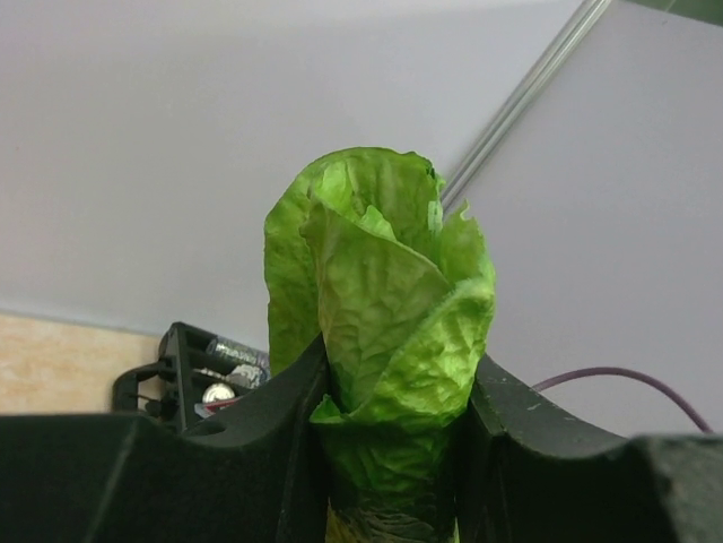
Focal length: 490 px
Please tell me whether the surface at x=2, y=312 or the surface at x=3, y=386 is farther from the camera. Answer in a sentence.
In this photo, of the surface at x=2, y=312 and the surface at x=3, y=386, the more distant one is the surface at x=2, y=312.
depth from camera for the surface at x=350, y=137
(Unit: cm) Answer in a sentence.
The camera is separated from the surface at x=350, y=137 by 77.9 cm.
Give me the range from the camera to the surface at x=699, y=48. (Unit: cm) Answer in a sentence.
Measured from the camera, the surface at x=699, y=48 is 74.8 cm away.
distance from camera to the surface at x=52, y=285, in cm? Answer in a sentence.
The distance between the lens and the surface at x=52, y=285 is 64.6 cm.
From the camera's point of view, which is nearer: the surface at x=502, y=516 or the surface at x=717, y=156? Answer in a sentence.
Of the surface at x=717, y=156 and the surface at x=502, y=516, the one nearer the lens is the surface at x=502, y=516.
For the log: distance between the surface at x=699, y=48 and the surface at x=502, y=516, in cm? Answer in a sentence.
The distance of the surface at x=699, y=48 from the surface at x=502, y=516 is about 94.8 cm.
